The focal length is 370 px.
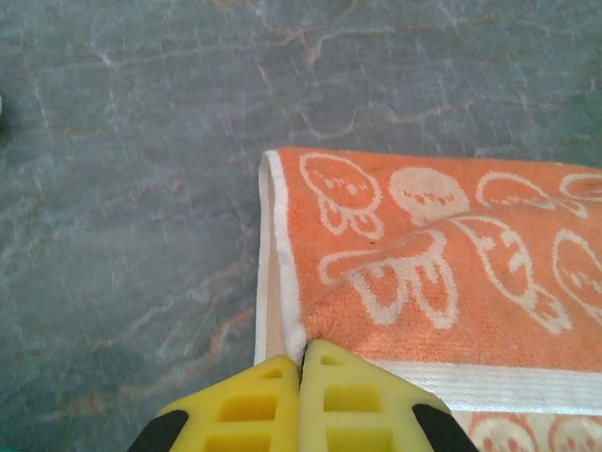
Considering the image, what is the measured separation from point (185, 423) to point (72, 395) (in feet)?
0.594

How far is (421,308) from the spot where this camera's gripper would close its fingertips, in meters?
0.065

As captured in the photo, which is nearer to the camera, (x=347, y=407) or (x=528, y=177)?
(x=347, y=407)

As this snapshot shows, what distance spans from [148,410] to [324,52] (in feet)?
0.834

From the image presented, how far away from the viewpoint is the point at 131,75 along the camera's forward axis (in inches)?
9.31

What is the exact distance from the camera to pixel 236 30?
10.02 inches

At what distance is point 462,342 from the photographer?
0.135m

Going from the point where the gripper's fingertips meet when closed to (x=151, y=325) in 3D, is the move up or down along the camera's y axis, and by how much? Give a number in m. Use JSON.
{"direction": "down", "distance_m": 0.022}

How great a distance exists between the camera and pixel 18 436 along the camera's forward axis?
0.626 feet

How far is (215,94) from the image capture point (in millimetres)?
243

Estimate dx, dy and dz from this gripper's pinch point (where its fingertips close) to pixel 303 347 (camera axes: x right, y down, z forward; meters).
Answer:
(0.001, -0.002, 0.008)

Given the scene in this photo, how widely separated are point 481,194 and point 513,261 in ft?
0.244

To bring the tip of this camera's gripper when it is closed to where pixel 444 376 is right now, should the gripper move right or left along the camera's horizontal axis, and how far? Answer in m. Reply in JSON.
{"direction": "right", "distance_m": 0.048}

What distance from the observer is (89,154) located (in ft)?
0.732

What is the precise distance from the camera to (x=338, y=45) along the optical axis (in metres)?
0.265

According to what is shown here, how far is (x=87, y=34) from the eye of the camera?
23.7 centimetres

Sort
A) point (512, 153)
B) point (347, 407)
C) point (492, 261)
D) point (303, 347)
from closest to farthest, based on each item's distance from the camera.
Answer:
point (347, 407) → point (303, 347) → point (492, 261) → point (512, 153)

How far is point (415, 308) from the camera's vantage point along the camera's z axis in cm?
13.8

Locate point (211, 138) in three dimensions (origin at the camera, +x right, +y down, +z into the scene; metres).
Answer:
(-0.055, -0.056, 0.237)

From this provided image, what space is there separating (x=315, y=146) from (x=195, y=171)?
80mm

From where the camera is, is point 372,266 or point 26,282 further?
point 26,282

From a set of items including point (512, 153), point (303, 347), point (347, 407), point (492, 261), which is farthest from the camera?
point (512, 153)

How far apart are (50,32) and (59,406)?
0.738 ft

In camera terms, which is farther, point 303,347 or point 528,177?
point 528,177

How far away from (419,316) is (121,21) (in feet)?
0.842

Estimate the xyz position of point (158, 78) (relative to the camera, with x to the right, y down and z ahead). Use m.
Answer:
(-0.090, -0.096, 0.239)

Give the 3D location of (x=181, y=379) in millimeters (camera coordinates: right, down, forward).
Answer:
(-65, 86, 208)
